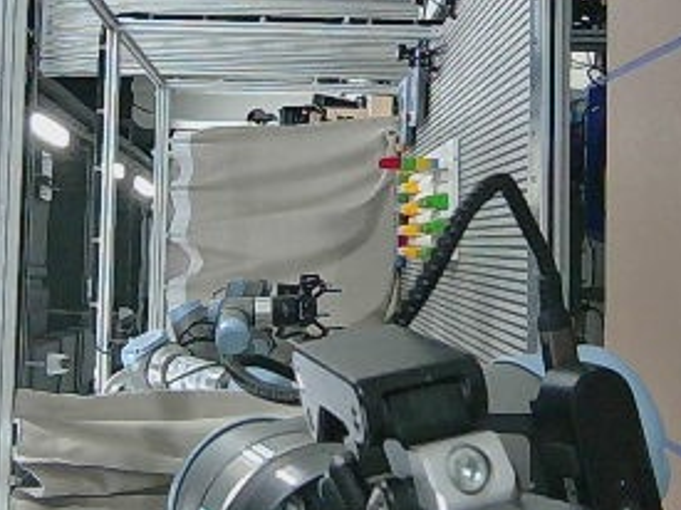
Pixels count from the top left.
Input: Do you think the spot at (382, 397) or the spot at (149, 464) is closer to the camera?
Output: The spot at (382, 397).
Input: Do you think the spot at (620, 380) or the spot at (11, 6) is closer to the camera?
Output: The spot at (620, 380).
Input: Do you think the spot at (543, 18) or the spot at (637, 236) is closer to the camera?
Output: The spot at (637, 236).
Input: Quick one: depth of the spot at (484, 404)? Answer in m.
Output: Roughly 0.28 m.
